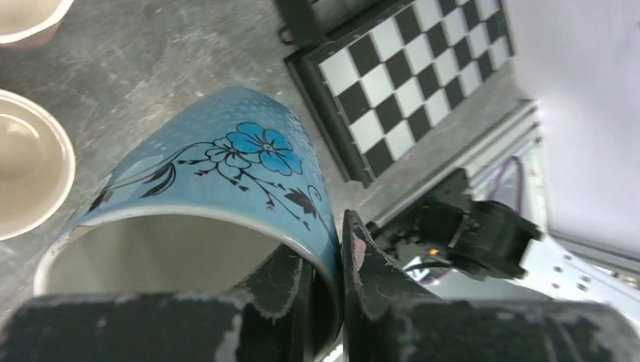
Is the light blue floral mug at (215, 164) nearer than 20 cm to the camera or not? Yes
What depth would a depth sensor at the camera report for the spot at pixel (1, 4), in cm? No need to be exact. 27 cm
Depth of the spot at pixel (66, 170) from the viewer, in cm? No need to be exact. 23 cm
